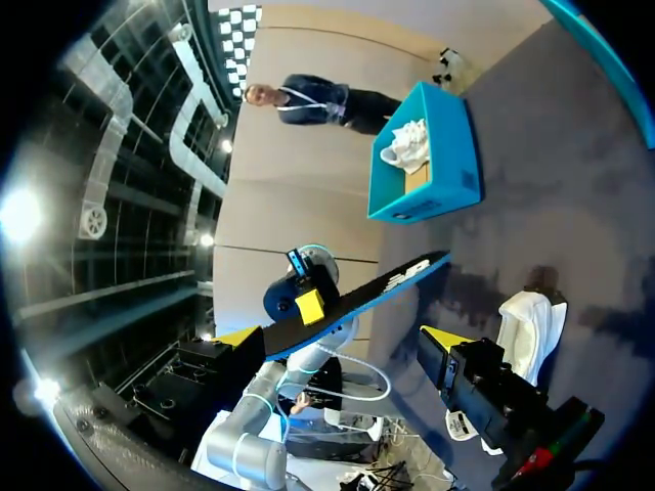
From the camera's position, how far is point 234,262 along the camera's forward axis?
174.6 cm

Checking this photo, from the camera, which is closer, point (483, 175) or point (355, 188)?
point (483, 175)

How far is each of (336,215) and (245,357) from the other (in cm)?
188.5

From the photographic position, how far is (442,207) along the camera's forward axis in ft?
1.553

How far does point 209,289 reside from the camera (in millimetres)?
4968

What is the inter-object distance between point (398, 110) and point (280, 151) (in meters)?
1.533

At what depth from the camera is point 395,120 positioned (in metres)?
0.552

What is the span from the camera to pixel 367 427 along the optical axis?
57.13 inches

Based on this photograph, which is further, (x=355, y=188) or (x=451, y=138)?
(x=355, y=188)

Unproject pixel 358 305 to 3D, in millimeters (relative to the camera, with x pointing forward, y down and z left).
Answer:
(188, 48, -15)

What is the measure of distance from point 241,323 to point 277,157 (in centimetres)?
159.7

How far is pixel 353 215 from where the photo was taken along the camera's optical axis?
1959mm

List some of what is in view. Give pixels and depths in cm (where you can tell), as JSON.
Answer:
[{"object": "insole", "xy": [368, 298], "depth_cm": 19.8}, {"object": "shoe", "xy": [527, 326]}]

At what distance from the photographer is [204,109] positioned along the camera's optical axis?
356.8 cm

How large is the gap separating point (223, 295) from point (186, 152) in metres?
4.104

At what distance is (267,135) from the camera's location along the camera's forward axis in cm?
169.6

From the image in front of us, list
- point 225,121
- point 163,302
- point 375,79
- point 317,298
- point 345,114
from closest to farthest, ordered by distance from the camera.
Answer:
point 317,298 < point 345,114 < point 375,79 < point 163,302 < point 225,121

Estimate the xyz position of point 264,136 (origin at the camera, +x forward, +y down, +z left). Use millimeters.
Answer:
(1694, -1061, 713)
